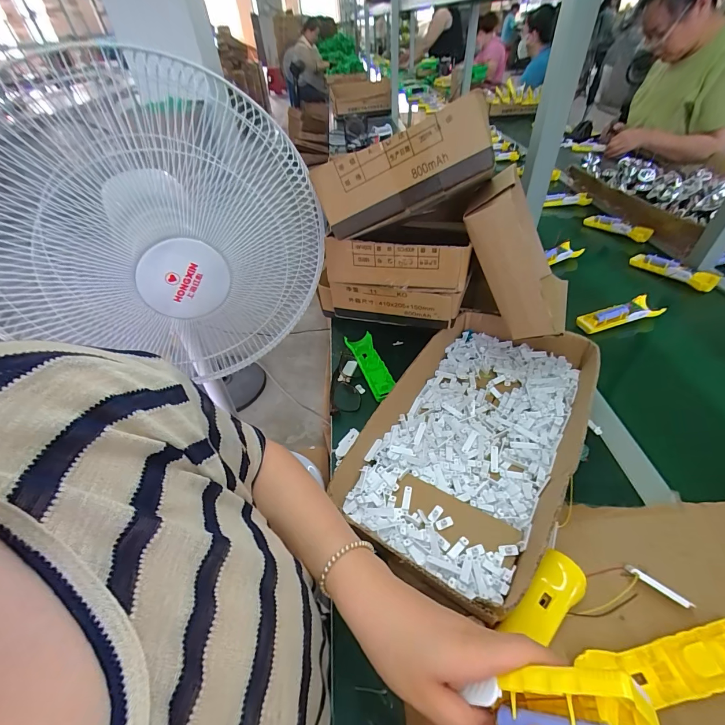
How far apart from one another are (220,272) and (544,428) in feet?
1.592

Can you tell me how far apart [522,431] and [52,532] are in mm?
508

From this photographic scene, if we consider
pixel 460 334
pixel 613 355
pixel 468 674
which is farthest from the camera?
pixel 613 355

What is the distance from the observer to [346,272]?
0.534m

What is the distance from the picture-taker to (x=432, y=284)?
50.3cm

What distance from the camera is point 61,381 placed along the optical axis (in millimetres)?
192

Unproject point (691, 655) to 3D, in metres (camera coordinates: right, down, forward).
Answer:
(0.303, 0.270, 0.321)

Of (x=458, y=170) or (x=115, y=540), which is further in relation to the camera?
(x=458, y=170)

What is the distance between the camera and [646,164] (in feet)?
3.744

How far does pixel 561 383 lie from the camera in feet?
1.781

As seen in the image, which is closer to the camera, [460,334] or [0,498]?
[0,498]

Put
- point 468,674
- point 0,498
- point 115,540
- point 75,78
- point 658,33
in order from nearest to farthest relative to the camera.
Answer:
point 0,498 < point 115,540 < point 468,674 < point 75,78 < point 658,33

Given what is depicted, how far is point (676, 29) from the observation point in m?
1.188

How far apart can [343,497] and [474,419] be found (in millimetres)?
229

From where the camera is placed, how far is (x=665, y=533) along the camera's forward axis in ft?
1.347

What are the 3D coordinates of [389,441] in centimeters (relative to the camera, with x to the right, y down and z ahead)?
(3.8, 11.3, 50.0)

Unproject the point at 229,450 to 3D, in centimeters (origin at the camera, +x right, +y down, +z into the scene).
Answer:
(-11.6, 7.6, 30.5)

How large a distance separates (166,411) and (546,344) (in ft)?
1.814

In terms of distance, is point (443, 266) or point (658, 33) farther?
point (658, 33)

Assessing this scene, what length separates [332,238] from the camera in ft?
1.671

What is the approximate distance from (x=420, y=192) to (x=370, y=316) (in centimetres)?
23.3

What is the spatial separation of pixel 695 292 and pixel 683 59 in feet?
3.812

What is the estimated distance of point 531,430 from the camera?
1.649ft
